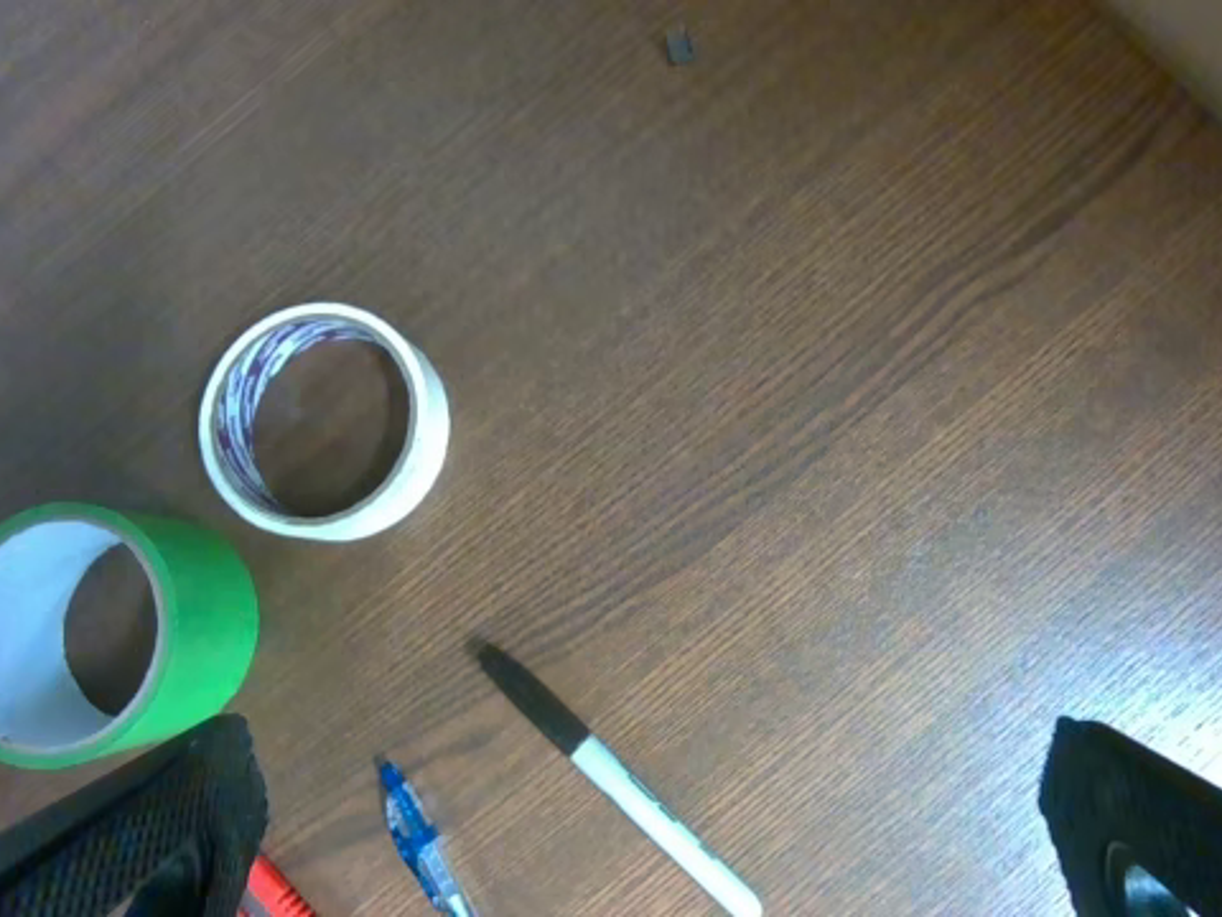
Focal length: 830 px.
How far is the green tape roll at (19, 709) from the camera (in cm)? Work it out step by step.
True size ≈ 8.3 cm
Edges: (95, 508), (95, 757)
Size in pixels = 757 - 508 = 249 px
Depth = focal length * true size / size in pixels = 830 * 8.3 / 249 = 27.7 cm
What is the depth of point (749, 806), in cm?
29.9
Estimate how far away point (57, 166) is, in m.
0.366
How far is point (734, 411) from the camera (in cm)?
32.2
